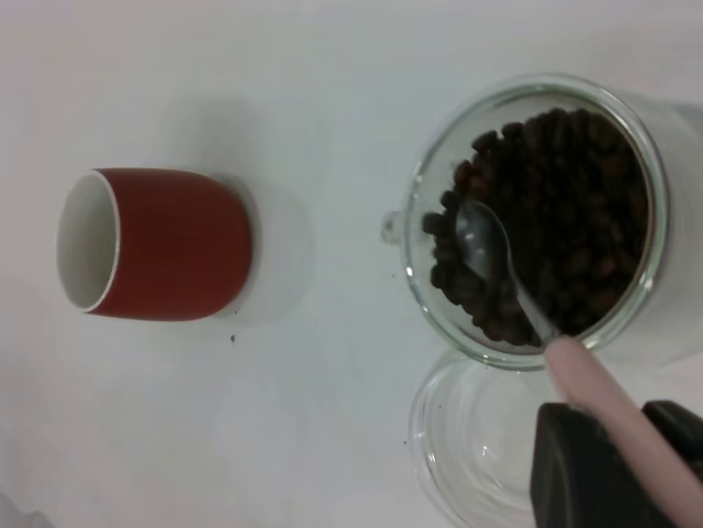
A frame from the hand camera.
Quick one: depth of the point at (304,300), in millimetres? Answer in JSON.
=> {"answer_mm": 377}
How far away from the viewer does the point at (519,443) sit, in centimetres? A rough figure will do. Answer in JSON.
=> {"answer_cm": 28}
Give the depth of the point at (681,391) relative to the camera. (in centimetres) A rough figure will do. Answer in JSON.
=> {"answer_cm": 24}
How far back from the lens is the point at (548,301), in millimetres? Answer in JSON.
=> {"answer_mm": 200}
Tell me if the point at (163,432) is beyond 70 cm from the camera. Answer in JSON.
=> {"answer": false}
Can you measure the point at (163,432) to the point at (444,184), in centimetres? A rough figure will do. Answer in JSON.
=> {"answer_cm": 33}
